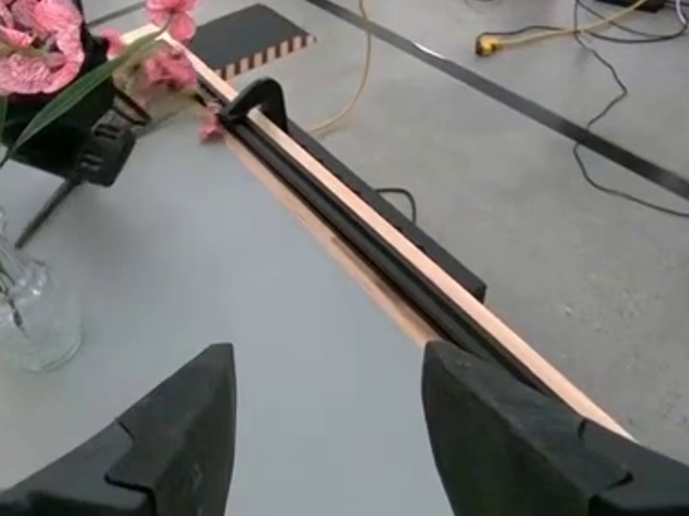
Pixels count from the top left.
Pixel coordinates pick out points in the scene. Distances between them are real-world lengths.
Prompt: How much is the distance from the point at (233, 509) to the point at (653, 423)? Use a full sentence.
Response: The segment joining the point at (233, 509) and the point at (653, 423) has a length of 1.211 m.

Prompt: Need depth of the point at (233, 509) from the camera. Use a full sentence.
Response: The point at (233, 509) has a depth from the camera of 0.364 m.

Prompt: How far back from the lens is the point at (251, 449)? Use a full sentence.
Response: The range from the camera to the point at (251, 449) is 0.392 m.

Prompt: the point at (578, 138) further than 0.95 m from cam
Response: yes

Prompt: Give me the depth of the point at (101, 251). Use a full sentence.
Response: Measured from the camera, the point at (101, 251) is 0.526 m away.

Prompt: How far would I have to move to get from the point at (578, 138) to the point at (521, 81) in a straight line? Use a full sentence.
Response: As the crow flies, the point at (578, 138) to the point at (521, 81) is 0.364 m.

Prompt: What is the distance between the point at (235, 116) and the point at (101, 251), measured point to point? Use a full sentence.
Response: A string stretched from the point at (235, 116) to the point at (101, 251) would measure 0.209 m.

Prompt: If I'm looking through this camera, how far away is the point at (235, 116)? Use a full sentence.
Response: The depth of the point at (235, 116) is 0.630 m.

